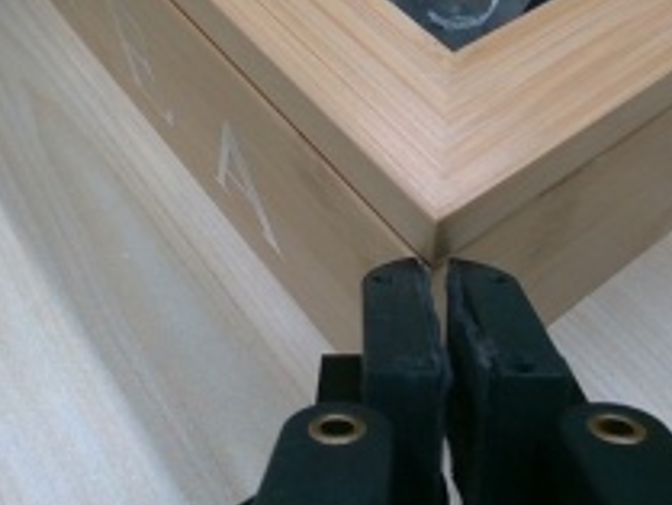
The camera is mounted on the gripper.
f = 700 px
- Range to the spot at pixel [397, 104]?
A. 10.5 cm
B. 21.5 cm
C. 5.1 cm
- A
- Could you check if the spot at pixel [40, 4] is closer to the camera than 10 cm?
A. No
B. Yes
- A
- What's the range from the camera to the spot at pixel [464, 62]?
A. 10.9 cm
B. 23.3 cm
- A
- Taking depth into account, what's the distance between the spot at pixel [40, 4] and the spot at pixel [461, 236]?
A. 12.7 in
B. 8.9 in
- B
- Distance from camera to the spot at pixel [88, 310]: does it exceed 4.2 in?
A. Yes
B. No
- A
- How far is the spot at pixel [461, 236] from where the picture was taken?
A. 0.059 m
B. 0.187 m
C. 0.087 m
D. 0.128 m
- C
